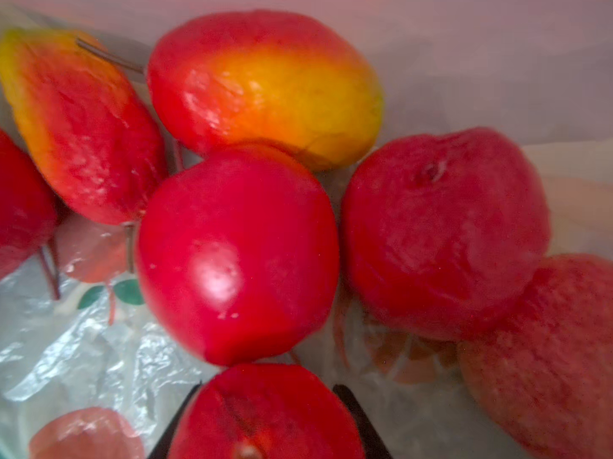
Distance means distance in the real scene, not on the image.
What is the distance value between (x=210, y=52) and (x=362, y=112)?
2.06 inches

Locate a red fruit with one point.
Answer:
[264, 427]

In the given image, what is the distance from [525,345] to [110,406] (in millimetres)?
144

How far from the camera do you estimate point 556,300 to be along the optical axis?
0.312 feet

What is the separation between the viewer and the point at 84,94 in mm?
85

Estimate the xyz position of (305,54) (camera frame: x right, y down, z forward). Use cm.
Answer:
(-0.1, -5.1, 9.1)

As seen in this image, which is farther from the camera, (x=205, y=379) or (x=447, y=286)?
(x=205, y=379)

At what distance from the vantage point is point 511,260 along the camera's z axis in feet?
0.275

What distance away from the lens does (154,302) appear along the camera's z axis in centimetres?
7.6

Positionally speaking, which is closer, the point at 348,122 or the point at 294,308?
the point at 294,308

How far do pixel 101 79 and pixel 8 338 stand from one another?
0.331ft

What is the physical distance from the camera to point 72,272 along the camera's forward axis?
10.3 centimetres

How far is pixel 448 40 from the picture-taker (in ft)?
0.501

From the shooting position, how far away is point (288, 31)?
91 millimetres

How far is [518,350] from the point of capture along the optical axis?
96mm

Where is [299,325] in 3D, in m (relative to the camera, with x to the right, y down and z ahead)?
(-0.003, 0.025, 0.080)
